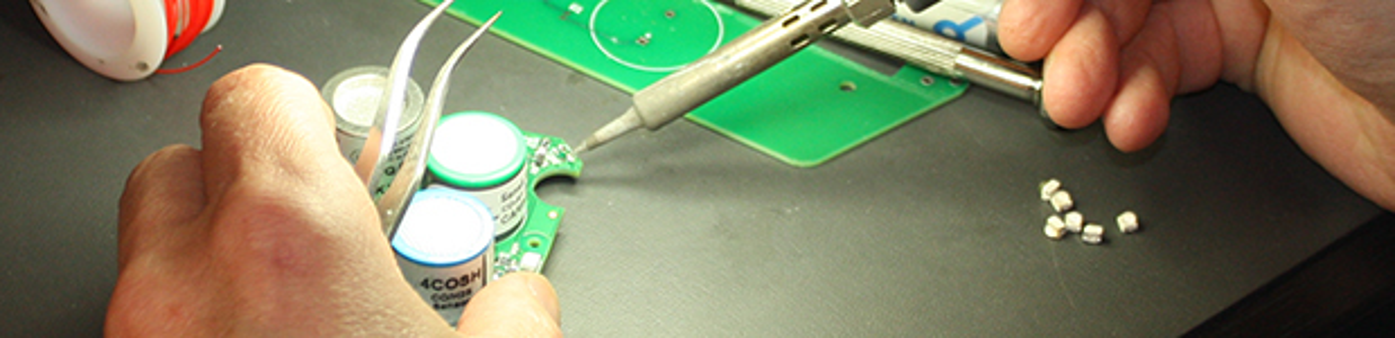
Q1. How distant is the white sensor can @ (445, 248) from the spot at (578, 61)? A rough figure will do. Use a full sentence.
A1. The straight-line distance between the spot at (578, 61) and the white sensor can @ (445, 248) is 0.08 m.

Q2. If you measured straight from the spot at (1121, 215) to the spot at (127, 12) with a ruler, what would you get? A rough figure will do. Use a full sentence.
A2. The vector from the spot at (1121, 215) to the spot at (127, 12) has a length of 0.20 m.

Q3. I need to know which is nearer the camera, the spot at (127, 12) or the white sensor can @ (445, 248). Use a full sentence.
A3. For the spot at (127, 12) versus the white sensor can @ (445, 248), closer to the camera is the white sensor can @ (445, 248).

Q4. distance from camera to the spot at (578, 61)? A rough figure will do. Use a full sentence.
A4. The scene depth at the spot at (578, 61) is 0.29 m.

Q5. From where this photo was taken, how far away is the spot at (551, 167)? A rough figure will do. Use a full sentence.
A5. In this image, the depth of the spot at (551, 167) is roughly 0.26 m.

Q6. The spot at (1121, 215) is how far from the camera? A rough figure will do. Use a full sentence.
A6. In this image, the depth of the spot at (1121, 215) is roughly 0.27 m.

